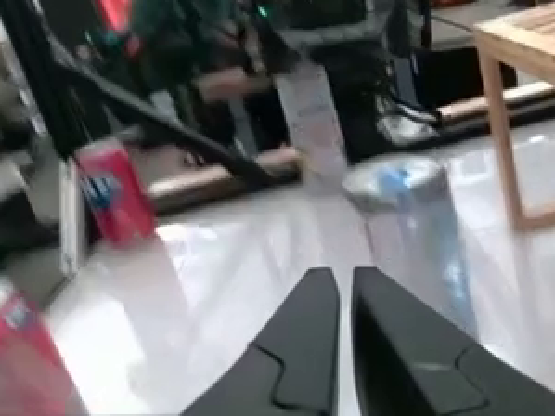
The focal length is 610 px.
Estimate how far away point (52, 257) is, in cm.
79.4
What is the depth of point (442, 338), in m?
0.078
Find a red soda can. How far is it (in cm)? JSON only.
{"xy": [116, 199], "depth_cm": 69.9}
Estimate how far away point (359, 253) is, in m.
0.546
